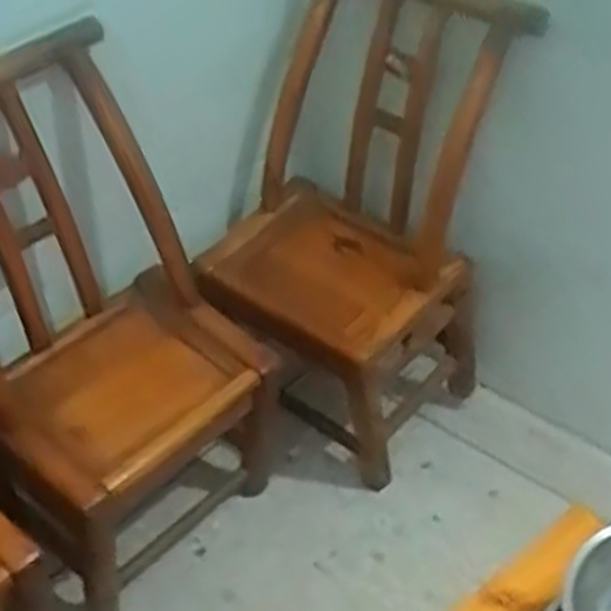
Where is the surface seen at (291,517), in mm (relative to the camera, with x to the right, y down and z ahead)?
(-23, 357, 1637)

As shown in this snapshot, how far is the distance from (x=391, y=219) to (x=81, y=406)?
0.535 metres

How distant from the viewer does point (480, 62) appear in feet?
4.338

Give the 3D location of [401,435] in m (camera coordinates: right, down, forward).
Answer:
(0.168, 0.228, 1.706)

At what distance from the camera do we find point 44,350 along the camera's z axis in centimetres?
140.3

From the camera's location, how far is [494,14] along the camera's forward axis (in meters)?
1.291

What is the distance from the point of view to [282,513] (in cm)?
163.8

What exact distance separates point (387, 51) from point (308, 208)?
11.38 inches

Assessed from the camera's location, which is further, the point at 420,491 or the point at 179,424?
the point at 420,491

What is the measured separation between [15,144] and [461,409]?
0.856 m

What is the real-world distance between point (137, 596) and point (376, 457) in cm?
44.7

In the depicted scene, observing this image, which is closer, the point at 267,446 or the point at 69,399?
the point at 69,399

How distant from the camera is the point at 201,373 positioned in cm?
143.4

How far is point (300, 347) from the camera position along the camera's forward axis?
4.806 ft

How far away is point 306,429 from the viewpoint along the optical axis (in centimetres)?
160.2

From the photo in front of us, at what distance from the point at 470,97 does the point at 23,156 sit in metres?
0.608

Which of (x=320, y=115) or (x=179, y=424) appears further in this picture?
(x=320, y=115)

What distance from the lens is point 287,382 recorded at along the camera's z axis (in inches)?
59.55

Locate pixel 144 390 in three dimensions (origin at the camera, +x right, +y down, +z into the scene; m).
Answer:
(-0.230, 0.122, 1.410)

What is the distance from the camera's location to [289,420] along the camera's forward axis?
62.76 inches

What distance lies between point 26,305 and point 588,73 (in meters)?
0.940
